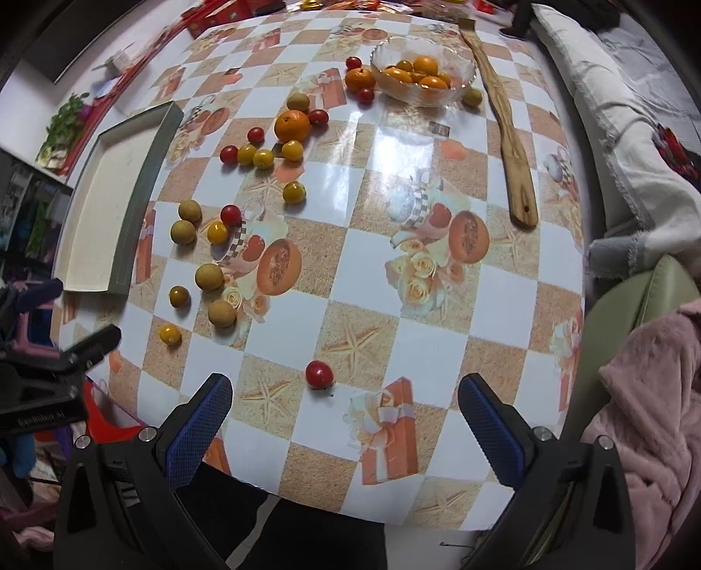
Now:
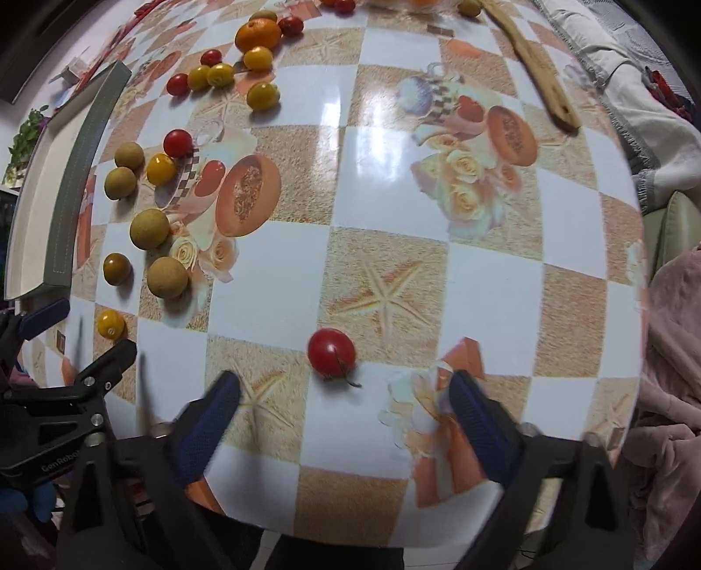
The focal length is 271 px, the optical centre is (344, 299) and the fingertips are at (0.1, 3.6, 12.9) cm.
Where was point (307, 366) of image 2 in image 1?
[304, 380]
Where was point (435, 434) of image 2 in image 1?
[377, 434]
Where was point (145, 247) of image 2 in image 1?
[204, 288]
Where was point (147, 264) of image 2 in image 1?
[203, 299]
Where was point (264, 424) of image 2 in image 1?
[272, 412]
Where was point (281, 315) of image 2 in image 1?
[292, 348]
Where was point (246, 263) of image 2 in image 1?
[274, 313]
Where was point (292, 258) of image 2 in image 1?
[303, 315]
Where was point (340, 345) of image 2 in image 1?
[324, 371]
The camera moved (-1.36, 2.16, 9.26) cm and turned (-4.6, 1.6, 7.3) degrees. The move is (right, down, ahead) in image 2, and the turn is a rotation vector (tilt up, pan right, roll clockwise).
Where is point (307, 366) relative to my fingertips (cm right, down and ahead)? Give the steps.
Same point in image 1: (304, 380)
Lens distortion: small
With the camera's turn undone = (304, 380) rotated by (4.6, -1.6, -7.3) degrees = (306, 362)
Parallax in y = 362 - 366 = -4 px, too small to triangulate
Depth: about 13.5 cm
Right of the camera: about -1.9 cm
Down from the camera: about 3.5 cm
From the fingertips = (right, down, depth) - fingertips = (-1.9, 3.5, 13.5) - (0.1, 3.6, 12.9) = (-2.0, -0.1, 0.6) cm
Is that point where the fingertips would close? maybe
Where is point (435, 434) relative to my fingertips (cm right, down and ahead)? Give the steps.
Same point in image 1: (377, 434)
Lens distortion: too large to triangulate
Depth: about 12.6 cm
Right of the camera: about 4.9 cm
Down from the camera: about 7.2 cm
From the fingertips = (right, down, depth) - fingertips = (4.9, 7.2, 12.6) - (0.1, 3.6, 12.9) = (4.8, 3.6, -0.3) cm
Is that point where the fingertips would close? no
